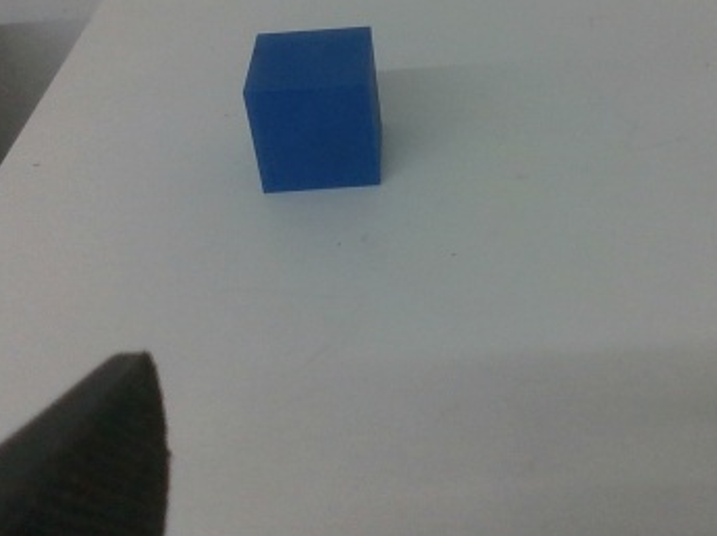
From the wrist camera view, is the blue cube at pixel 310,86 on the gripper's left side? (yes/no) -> yes
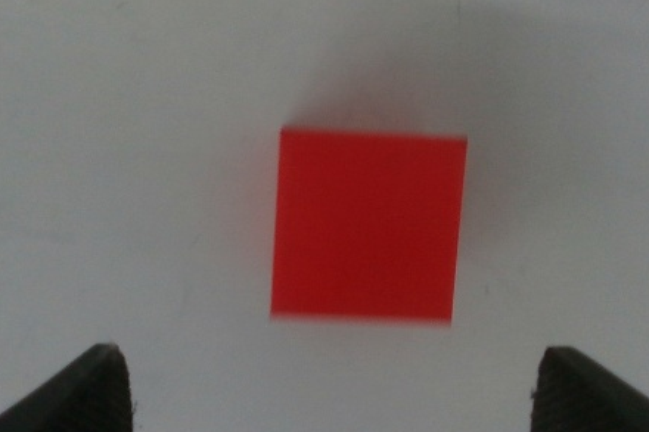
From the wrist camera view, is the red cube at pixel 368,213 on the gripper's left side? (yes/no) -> no
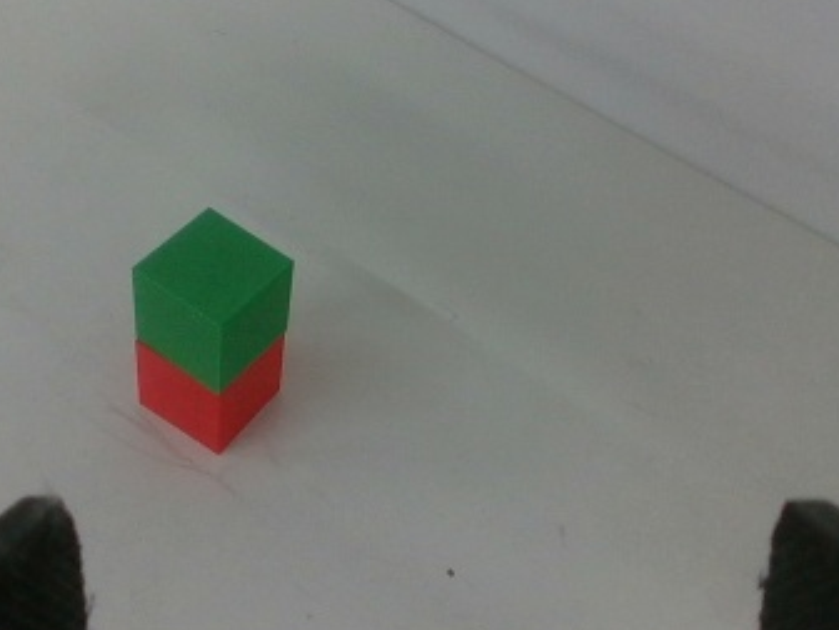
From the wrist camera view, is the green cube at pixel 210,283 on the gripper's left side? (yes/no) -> yes
